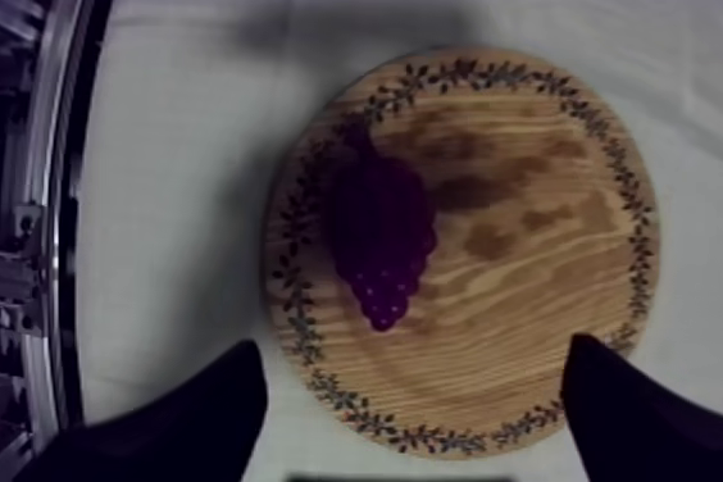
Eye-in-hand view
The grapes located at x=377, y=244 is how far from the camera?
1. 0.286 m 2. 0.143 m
1
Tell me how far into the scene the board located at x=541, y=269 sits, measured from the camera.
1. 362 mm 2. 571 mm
1
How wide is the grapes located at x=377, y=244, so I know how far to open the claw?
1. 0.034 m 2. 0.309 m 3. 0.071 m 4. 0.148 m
3
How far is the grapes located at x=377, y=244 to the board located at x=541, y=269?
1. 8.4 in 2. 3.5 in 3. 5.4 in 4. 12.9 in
3
